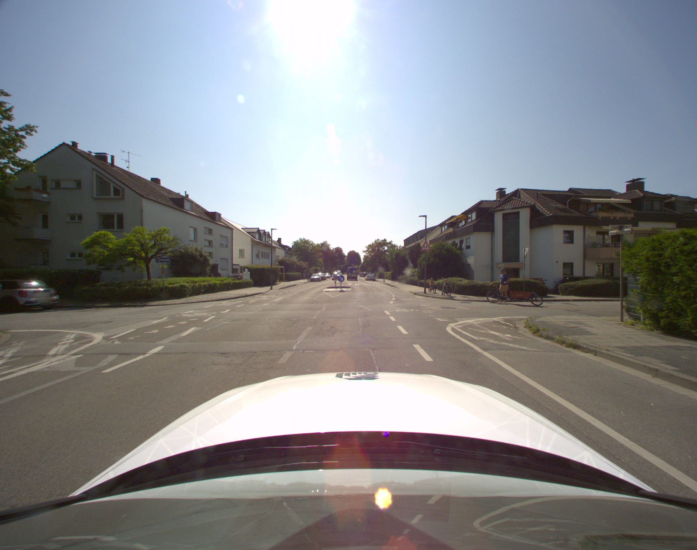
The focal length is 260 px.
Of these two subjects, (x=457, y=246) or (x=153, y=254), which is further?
(x=457, y=246)

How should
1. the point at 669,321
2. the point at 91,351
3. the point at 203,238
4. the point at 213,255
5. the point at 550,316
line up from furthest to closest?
the point at 213,255, the point at 203,238, the point at 550,316, the point at 669,321, the point at 91,351

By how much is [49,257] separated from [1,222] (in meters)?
3.90

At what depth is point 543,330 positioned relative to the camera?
6.61m

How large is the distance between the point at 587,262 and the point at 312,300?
24.7 meters

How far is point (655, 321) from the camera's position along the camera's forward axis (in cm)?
640

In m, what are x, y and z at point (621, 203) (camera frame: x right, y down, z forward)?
(26.07, -6.76, 25.38)

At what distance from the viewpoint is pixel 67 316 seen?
34.3 ft

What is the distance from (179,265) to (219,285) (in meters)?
5.87

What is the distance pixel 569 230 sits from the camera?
76.2ft

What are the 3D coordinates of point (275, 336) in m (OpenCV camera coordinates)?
(-1.91, 1.53, 6.38)

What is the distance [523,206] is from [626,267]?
19810 mm

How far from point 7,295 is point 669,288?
23.1 metres

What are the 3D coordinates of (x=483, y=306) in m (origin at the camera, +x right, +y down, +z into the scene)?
(5.95, 1.51, 11.92)

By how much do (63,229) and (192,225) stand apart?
9138 millimetres

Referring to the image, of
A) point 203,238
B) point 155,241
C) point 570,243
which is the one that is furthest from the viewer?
point 203,238

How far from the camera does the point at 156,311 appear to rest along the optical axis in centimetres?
1129

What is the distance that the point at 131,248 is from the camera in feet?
59.4

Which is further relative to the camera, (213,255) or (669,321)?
(213,255)

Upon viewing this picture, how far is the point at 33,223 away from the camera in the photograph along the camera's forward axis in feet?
67.1

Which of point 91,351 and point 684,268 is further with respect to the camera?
point 684,268

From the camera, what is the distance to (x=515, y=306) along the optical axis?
483 inches

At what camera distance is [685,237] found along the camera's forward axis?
5.84 m
